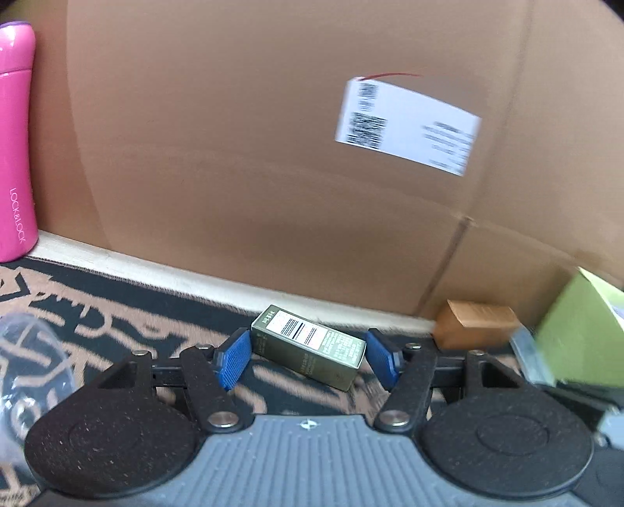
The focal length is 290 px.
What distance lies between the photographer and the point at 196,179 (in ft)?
0.50

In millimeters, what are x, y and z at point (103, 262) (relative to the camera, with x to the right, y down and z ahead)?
(-165, -9, 171)

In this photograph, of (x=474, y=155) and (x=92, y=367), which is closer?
(x=92, y=367)

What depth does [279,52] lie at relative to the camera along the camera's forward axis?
109mm

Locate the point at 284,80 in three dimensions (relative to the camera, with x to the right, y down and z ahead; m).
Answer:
(-0.018, -0.098, 0.119)

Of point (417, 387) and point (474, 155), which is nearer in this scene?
point (417, 387)

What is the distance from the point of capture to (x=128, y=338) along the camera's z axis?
13.0cm

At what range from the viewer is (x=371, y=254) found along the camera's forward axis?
0.617ft

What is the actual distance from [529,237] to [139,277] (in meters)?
0.29

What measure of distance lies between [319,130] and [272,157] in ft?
0.10

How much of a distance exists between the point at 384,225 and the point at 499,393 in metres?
0.13

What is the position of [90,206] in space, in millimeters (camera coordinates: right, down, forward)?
(-170, -51, 156)

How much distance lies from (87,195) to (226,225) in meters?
0.12

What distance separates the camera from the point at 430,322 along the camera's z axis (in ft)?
0.73

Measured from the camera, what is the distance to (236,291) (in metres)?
0.19

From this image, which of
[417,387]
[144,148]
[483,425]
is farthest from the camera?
[144,148]

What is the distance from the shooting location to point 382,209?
0.548 feet

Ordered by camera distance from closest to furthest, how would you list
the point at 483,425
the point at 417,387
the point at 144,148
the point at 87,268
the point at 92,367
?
1. the point at 483,425
2. the point at 417,387
3. the point at 92,367
4. the point at 144,148
5. the point at 87,268

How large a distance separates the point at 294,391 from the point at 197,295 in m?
0.09

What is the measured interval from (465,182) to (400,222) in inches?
1.96

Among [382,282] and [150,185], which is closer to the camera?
[150,185]

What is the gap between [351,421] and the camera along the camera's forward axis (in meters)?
0.06

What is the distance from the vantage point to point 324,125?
135 mm
